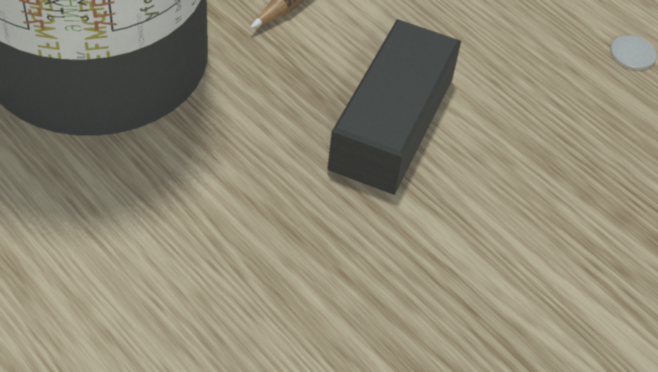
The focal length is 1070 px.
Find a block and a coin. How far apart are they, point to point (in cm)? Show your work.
Block: pixel (393, 106), depth ≈ 38.6 cm
Coin: pixel (633, 53), depth ≈ 44.5 cm
Offset in the image plane ≈ 10.6 cm
Depth offset = 44.5 − 38.6 = 5.9 cm
Straight-line distance = √(offset in the image plane² + depth offset²) = √(10.6² + 5.9²) = 12.1 cm
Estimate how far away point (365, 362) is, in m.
0.35
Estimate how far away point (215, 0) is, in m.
0.45
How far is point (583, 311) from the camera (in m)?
0.37
